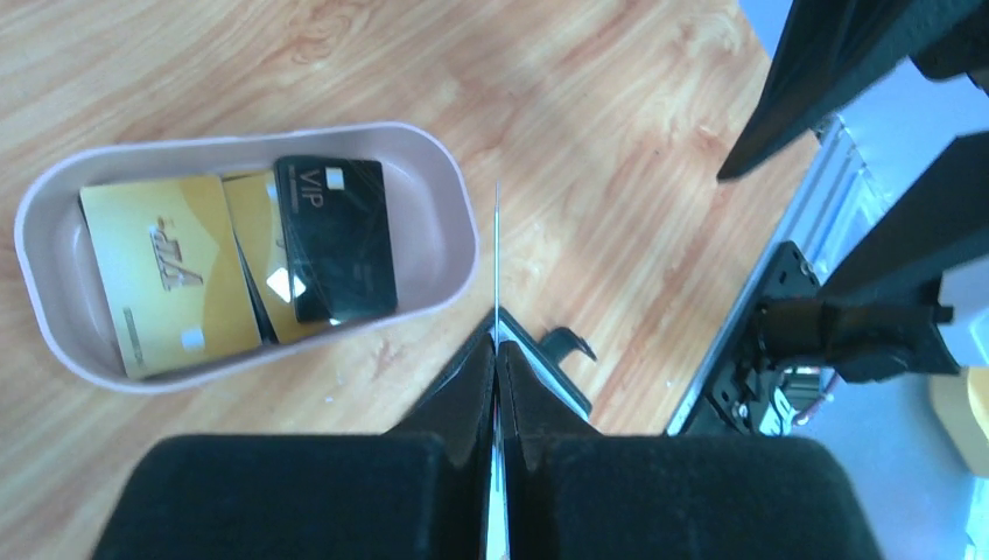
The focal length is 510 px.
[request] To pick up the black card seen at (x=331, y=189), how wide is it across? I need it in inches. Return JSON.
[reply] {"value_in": 2.1}
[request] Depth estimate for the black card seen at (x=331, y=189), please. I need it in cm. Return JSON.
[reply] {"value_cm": 26.9}
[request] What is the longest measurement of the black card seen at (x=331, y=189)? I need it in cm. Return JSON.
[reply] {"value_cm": 8.7}
